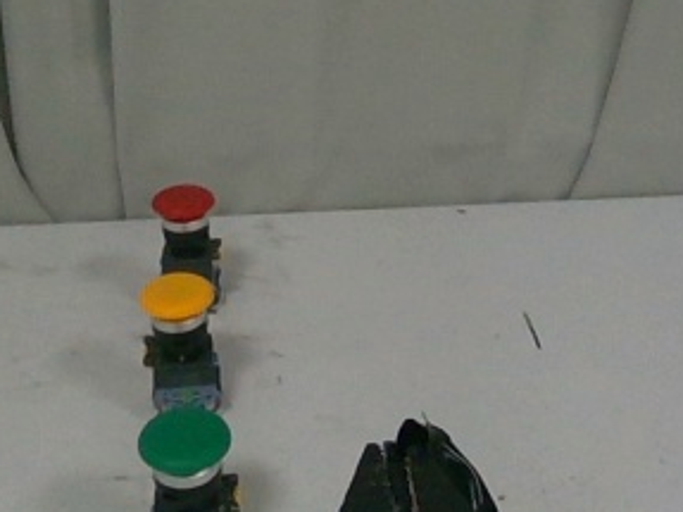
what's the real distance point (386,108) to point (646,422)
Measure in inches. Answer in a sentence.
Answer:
The Euclidean distance from point (386,108) to point (646,422) measures 10.7 inches.
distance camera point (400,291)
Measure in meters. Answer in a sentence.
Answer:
The camera is separated from point (400,291) by 0.620 meters.
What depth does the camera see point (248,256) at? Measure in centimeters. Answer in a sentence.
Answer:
The camera is separated from point (248,256) by 65.7 centimeters.
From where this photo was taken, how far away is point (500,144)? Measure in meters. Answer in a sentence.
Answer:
From where the picture was taken, point (500,144) is about 0.685 meters away.
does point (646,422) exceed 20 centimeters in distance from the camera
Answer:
Yes
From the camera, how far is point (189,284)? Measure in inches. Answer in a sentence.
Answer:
Point (189,284) lies at roughly 19.0 inches from the camera.
